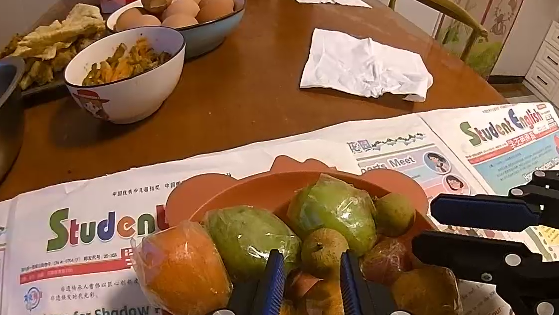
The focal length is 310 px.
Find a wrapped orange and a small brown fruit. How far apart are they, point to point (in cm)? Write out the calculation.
Wrapped orange: pixel (184, 270), depth ≈ 10.4 cm
Small brown fruit: pixel (324, 253), depth ≈ 13.4 cm
Offset across the image ≈ 5.3 cm
Depth offset = 13.4 − 10.4 = 3.0 cm
Straight-line distance = √(offset across the image² + depth offset²) = √(5.3² + 3.0²) = 6.1 cm
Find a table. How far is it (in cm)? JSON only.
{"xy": [251, 88], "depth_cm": 28.8}
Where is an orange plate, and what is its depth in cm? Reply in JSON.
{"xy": [232, 193], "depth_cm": 17.1}
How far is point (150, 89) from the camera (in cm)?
20.7
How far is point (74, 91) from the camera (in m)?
0.178
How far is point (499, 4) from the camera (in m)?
1.475
